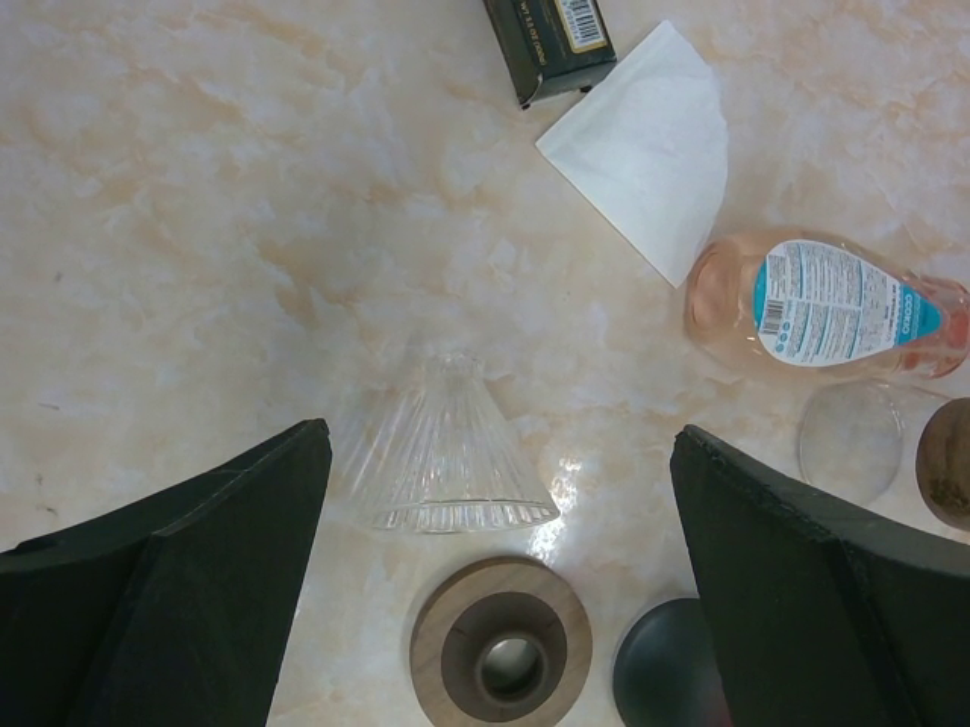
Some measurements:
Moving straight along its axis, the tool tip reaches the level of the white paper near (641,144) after 238 mm.
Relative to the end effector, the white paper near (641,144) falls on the right.
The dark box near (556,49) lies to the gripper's right.
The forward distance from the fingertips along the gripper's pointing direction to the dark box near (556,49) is 228 mm.
